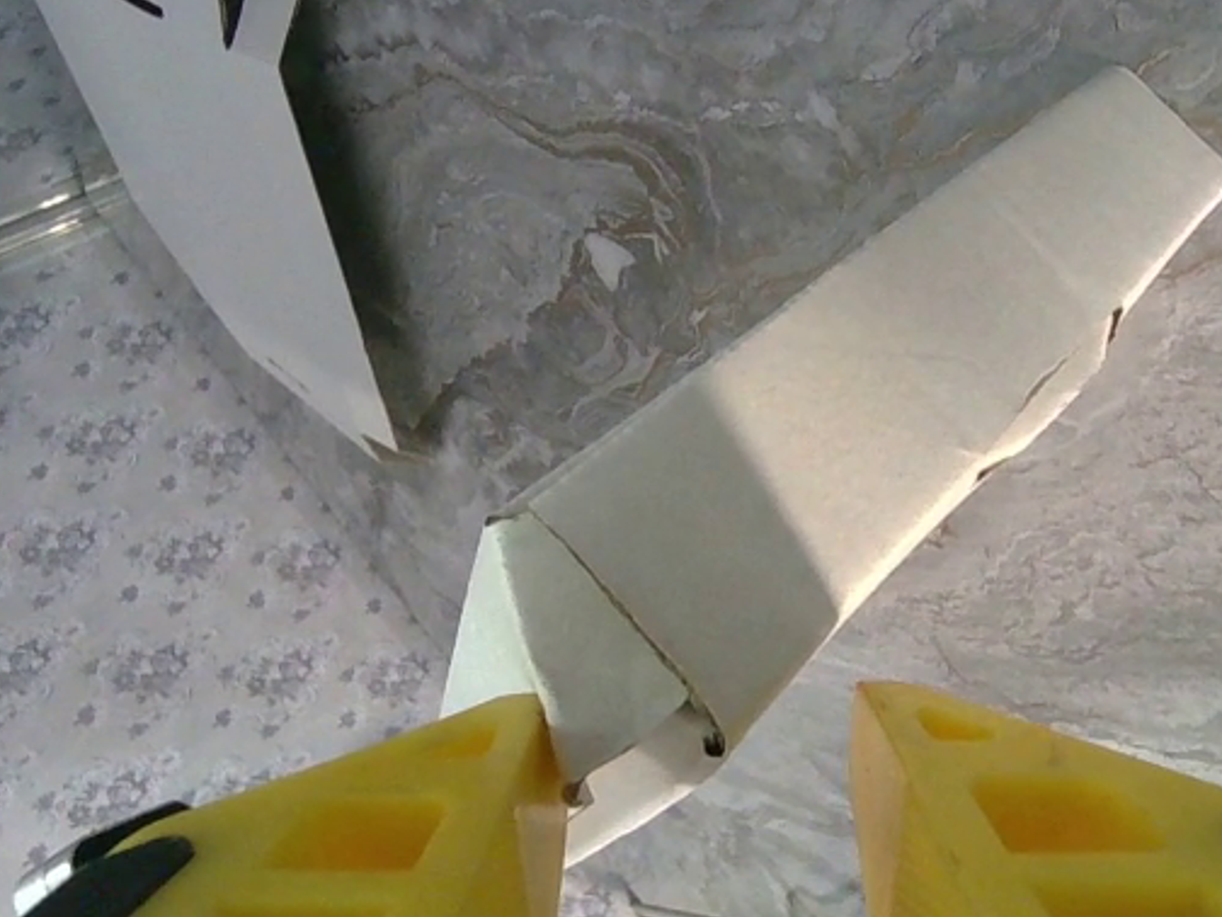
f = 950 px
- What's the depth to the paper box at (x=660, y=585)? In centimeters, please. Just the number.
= 9.2
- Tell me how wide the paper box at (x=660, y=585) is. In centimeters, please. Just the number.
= 2.9
